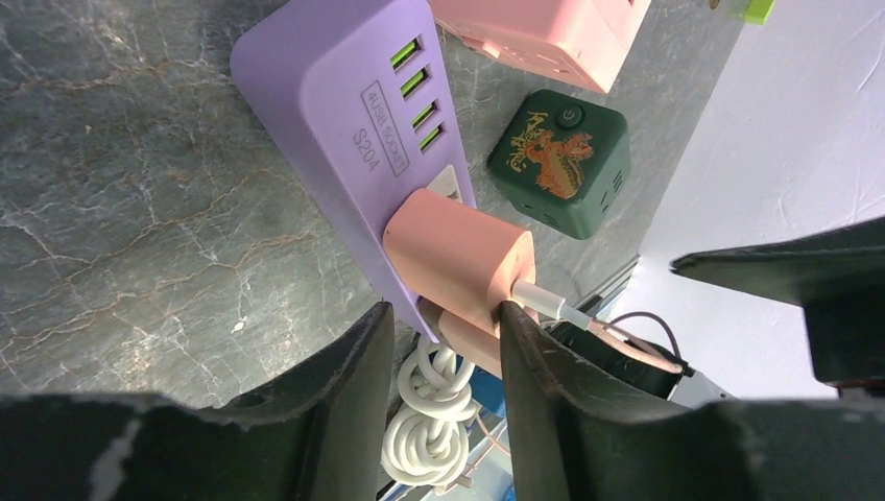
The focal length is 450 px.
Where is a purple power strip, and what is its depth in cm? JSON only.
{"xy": [317, 80], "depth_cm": 10.6}
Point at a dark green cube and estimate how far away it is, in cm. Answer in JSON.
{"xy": [560, 153], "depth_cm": 22.6}
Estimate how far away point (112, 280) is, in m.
0.120
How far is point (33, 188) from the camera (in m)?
0.098
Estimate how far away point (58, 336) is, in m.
0.116
